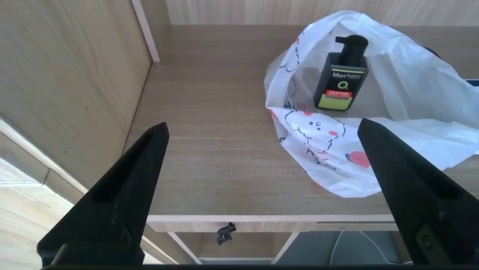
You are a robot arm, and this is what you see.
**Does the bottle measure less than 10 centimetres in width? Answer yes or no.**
Yes

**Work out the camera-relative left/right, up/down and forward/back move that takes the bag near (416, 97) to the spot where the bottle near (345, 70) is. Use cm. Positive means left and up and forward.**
[+13.5, +3.5, -3.7]

